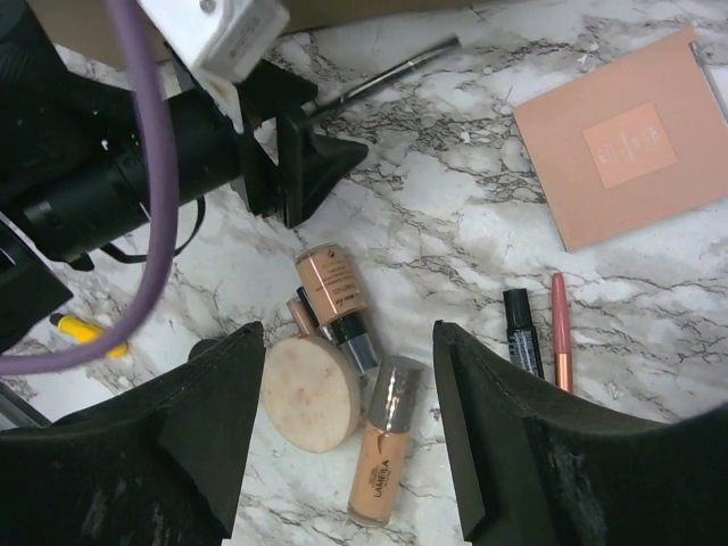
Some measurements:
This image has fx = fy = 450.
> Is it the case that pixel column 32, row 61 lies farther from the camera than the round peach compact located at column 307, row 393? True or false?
false
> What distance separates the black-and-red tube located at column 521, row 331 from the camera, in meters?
About 0.281 meters from the camera.
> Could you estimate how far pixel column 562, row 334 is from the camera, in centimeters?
Roughly 28.0 centimeters.
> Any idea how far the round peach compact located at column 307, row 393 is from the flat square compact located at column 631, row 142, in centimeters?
Straight line: 27.1 centimeters.
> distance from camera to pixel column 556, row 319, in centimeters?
Maybe 28.3 centimeters.
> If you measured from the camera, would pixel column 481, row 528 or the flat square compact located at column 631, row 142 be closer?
Pretty sure it's pixel column 481, row 528.
